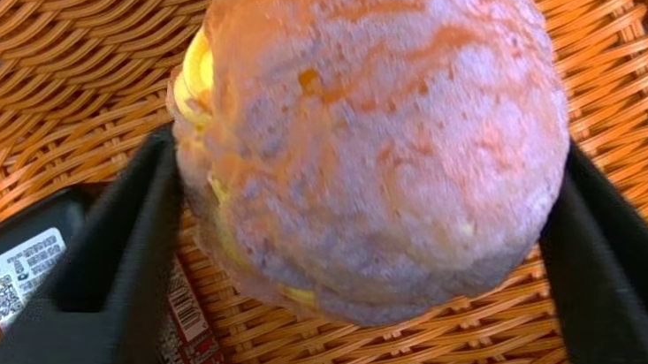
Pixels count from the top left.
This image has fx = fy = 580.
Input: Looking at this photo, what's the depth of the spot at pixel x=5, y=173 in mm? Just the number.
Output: 208
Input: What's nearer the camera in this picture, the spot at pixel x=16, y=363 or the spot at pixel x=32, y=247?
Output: spot at pixel x=16, y=363
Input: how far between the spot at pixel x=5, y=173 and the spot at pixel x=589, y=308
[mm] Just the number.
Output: 200
